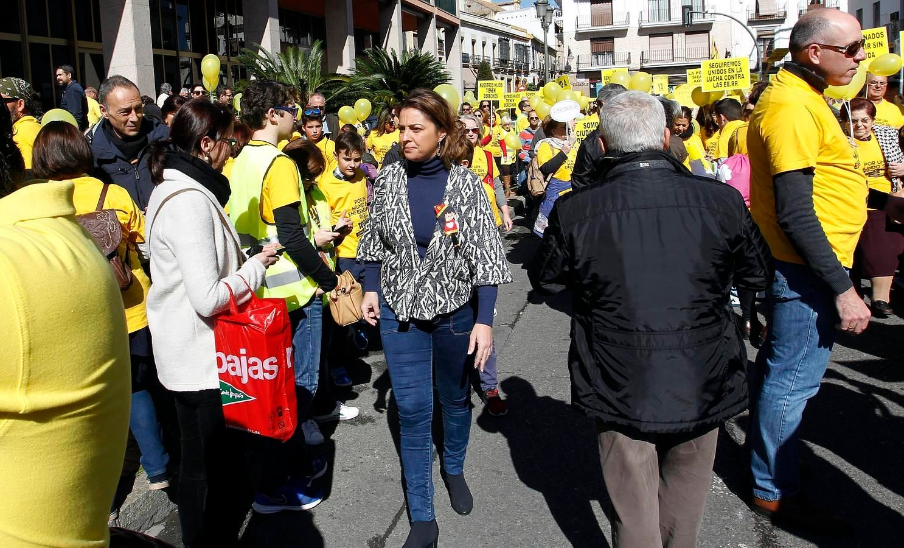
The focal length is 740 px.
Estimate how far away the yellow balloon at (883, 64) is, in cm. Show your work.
Edges: (868, 65), (903, 66)
Physical span ≈ 38.8 cm
Span in the image = √((903 − 868)² + (66 − 65)²) = 35 px
Distance from the camera = focal length × physical span / span in the image = 740 × 38.8 / 35 = 820.3 cm
